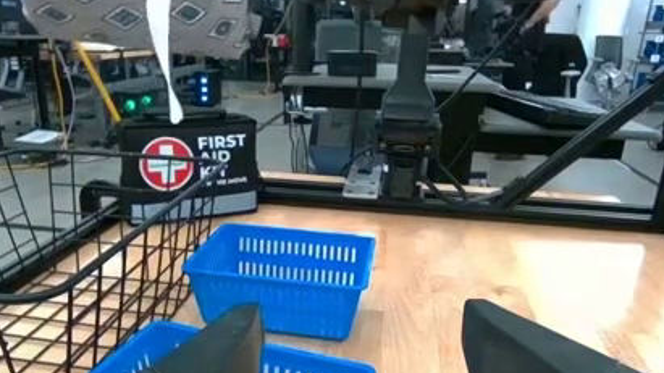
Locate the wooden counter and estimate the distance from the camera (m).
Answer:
[569, 276], 0.562 m

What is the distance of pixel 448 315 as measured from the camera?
472mm

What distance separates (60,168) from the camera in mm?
3161

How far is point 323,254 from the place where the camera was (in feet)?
1.631

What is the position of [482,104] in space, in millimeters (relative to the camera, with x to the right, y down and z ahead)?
(299, -162, 1068)

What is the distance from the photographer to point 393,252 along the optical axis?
1.988ft

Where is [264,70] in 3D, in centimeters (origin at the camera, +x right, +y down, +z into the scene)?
(-55.0, -93.0, 428.3)

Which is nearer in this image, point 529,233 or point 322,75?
point 529,233

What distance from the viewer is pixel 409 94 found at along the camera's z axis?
0.709m

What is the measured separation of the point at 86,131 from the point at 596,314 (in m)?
3.623

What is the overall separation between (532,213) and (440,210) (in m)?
0.123

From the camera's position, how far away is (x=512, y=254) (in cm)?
61.5

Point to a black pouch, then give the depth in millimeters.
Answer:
(189, 165), 650 millimeters

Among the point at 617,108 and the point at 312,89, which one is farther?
the point at 312,89

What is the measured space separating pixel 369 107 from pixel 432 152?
41.3cm

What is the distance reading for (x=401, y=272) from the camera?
554mm

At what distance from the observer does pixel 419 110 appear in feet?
2.330

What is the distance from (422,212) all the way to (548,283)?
0.722ft
